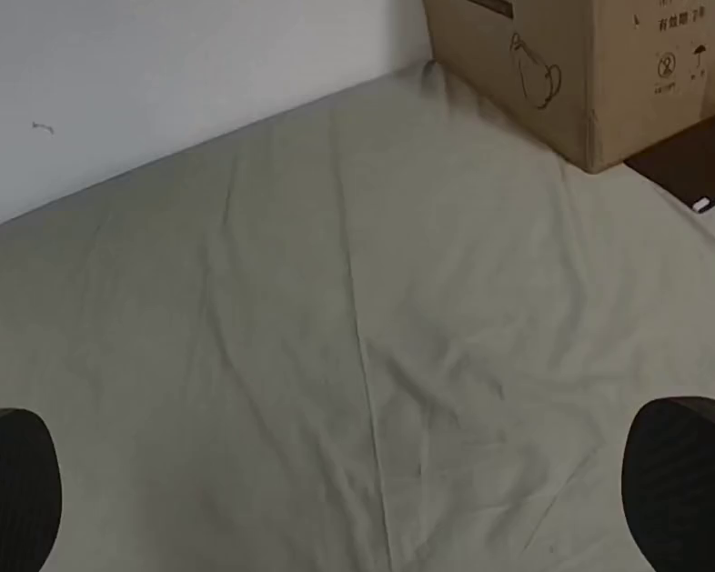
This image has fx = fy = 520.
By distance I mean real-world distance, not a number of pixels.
Query: What distance is there between the point at (568,219) and the point at (397,95)? Reply in plain English.
Result: ~514mm
Query: What distance is there between the point at (508,352) and the point at (427,129)? Reply in plain English.
Result: ~501mm
Query: What distance is there between the point at (450,524) and the point at (323,133)? Reply in plain English.
Result: ~757mm
Query: Could you estimate how far the point at (568,219) is from the camera? Reply in plain English.
Result: It's about 662mm away.
Query: What's farther from the viewpoint: the point at (450,524) or the point at (427,129)? Reply in plain English.
Result: The more distant is the point at (427,129).
